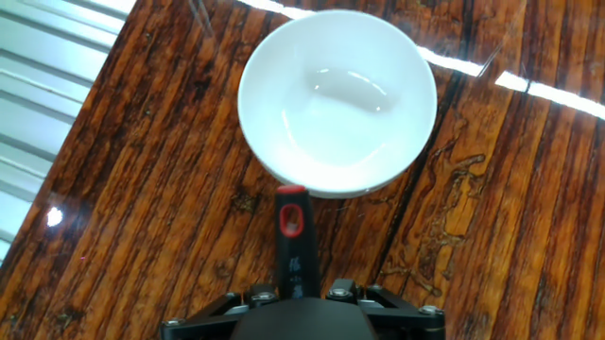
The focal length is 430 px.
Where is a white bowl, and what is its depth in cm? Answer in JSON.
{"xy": [337, 95], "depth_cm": 39.7}
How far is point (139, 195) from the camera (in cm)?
39.0
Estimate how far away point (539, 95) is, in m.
0.407
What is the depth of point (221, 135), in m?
0.404
